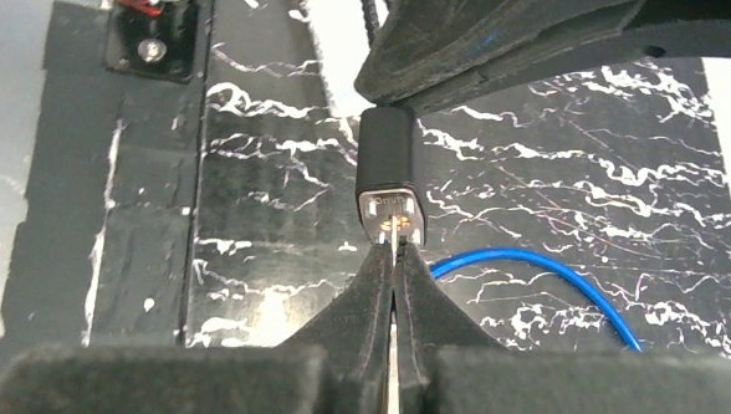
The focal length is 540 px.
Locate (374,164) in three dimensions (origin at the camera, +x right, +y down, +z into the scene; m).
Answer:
(0.003, -0.012, 0.150)

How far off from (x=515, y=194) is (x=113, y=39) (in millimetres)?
415

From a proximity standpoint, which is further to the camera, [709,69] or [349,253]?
[709,69]

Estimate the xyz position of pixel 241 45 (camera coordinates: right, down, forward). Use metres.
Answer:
(-0.115, -0.151, 0.505)

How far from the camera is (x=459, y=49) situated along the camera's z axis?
0.446 feet

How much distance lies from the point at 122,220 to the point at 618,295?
51.6 cm

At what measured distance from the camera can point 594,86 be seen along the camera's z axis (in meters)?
0.669

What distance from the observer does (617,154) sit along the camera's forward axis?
25.77 inches

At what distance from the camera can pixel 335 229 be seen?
1.629 feet

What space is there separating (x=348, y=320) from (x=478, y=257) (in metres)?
0.467

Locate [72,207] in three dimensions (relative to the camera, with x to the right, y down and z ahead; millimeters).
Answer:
(-222, 0, 424)

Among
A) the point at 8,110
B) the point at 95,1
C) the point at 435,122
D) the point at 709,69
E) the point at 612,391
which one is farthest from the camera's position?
the point at 709,69

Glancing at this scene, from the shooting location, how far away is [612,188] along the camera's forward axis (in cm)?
63.8

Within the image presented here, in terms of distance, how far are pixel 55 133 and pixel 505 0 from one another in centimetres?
40.8

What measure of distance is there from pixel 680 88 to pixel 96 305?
764mm

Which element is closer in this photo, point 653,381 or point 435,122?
point 653,381

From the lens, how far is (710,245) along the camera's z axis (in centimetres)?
68.0

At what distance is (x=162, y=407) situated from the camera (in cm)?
3.3

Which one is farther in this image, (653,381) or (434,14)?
(434,14)

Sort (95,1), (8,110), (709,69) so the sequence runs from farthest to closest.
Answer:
(709,69), (95,1), (8,110)

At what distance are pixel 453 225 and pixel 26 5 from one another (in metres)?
0.418

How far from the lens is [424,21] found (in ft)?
0.486

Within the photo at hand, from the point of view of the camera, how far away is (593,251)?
604 millimetres
